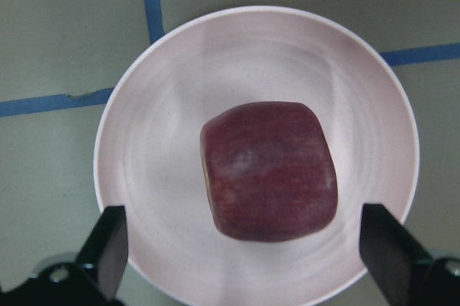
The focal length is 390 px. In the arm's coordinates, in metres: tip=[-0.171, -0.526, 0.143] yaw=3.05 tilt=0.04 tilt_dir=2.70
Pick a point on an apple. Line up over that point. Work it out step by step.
Apple: at (269, 169)
Spot straight below the gripper: (239, 200)
Offset right in the image ≈ 0.014 m
Offset up in the image ≈ 0.014 m
Image right, in the arm's axes = (cos(yaw), sin(yaw)) = (cos(3.05), sin(3.05)) = (-0.996, 0.091)
Image up, in the arm's axes = (-sin(yaw), cos(yaw)) = (-0.091, -0.996)
Move = offset right * image right + offset up * image up = 0.014 * (-0.996, 0.091) + 0.014 * (-0.091, -0.996) = (-0.015, -0.013) m
New position = tip + move = (-0.171, -0.526) + (-0.015, -0.013) = (-0.186, -0.539) m
Distance to move = sqrt((-0.015)^2 + (-0.013)^2) = 0.01985 m
Lined up before the move (within 0.02 m)? 0.01985 < 0.02, so yes
